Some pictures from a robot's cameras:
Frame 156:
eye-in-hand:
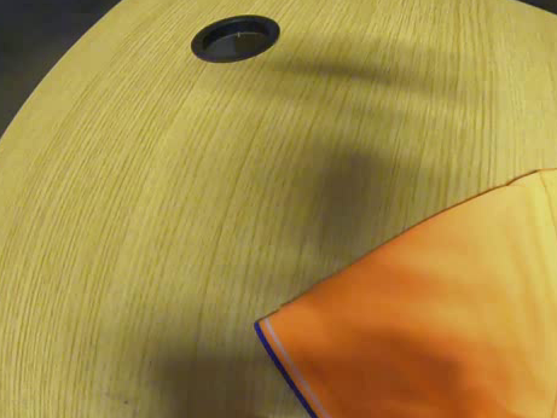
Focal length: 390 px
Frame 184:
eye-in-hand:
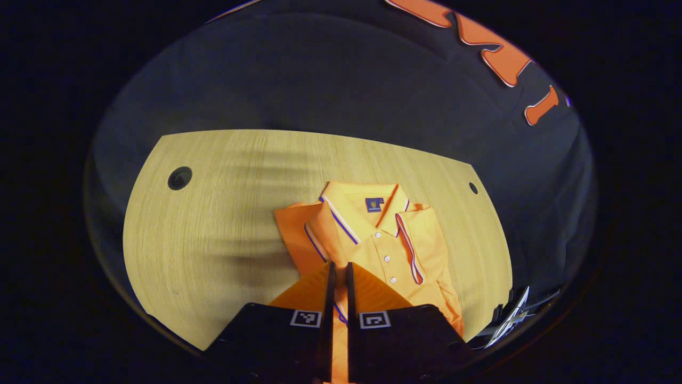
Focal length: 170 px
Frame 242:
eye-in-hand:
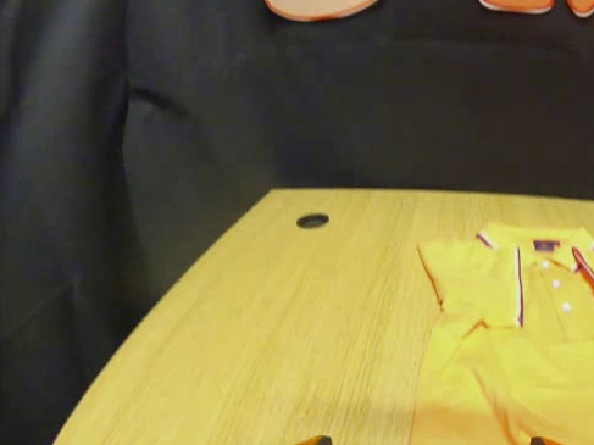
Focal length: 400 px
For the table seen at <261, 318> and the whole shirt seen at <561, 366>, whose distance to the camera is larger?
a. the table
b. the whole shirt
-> a
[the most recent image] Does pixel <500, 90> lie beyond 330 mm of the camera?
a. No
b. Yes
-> b
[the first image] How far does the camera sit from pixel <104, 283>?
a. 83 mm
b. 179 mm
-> b
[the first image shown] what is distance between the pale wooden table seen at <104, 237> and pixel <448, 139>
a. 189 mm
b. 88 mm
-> a
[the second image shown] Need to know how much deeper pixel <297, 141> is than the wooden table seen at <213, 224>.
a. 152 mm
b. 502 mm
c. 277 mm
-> a
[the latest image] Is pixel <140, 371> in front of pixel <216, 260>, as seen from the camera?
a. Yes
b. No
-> a
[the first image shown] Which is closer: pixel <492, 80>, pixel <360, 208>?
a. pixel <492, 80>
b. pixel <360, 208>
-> b
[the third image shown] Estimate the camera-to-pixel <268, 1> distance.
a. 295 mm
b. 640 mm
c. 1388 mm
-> b
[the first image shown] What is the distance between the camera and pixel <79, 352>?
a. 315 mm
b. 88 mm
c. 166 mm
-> c
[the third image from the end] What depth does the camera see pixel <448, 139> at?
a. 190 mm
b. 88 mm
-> a
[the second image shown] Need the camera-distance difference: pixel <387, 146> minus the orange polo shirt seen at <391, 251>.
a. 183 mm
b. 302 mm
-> a
